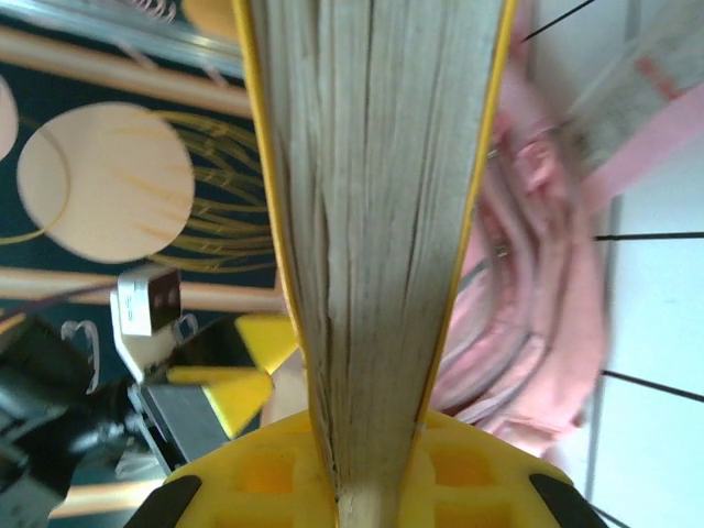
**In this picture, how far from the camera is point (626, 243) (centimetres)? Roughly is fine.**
31 cm

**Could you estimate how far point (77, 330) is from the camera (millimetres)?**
691 mm

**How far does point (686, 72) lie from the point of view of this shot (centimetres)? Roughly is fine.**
28 cm

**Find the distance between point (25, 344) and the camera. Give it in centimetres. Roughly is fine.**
29 cm

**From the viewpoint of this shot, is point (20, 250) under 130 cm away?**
Yes

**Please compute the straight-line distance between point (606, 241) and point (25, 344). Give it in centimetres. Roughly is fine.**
42 cm

